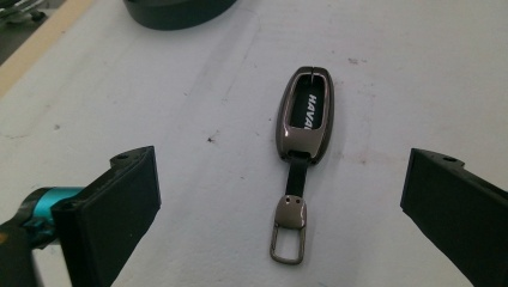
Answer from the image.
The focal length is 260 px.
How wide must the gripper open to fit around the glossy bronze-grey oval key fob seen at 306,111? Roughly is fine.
4 cm

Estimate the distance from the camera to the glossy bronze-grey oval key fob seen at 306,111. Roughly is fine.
20 cm

